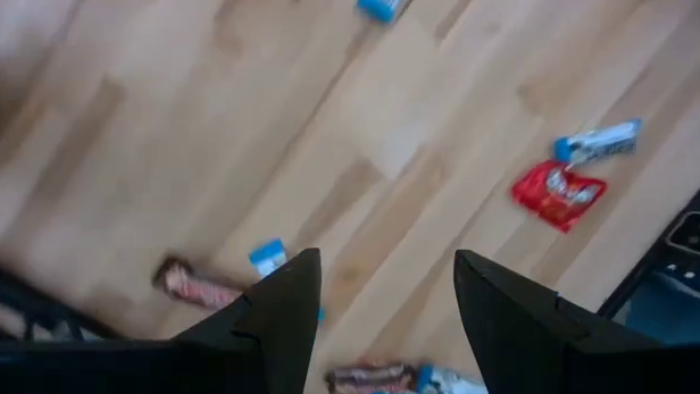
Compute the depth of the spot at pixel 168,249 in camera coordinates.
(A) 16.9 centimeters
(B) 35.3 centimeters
(B)
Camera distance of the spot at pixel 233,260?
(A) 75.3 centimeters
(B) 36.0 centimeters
(B)
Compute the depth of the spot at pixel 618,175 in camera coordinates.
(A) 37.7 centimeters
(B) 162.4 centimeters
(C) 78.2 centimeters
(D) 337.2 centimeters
(A)
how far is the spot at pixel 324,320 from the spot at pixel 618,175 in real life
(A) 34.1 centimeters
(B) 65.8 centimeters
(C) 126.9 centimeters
(A)
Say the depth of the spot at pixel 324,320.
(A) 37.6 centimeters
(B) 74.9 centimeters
(A)
